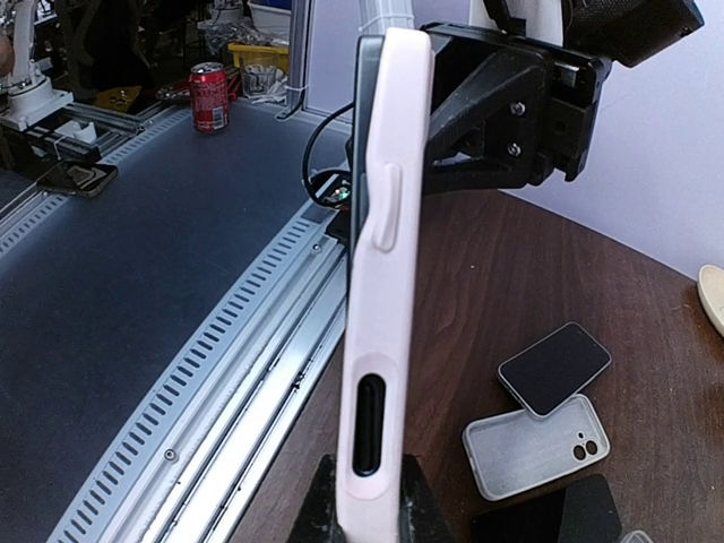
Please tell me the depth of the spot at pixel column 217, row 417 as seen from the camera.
29.4 centimetres, roughly.

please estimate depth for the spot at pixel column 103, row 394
Close to 28.2 centimetres.

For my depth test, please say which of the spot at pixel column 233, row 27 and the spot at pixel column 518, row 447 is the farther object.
The spot at pixel column 233, row 27, by depth.

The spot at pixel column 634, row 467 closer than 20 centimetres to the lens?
no

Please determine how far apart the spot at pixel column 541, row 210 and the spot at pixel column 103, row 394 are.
63.9 centimetres or so.

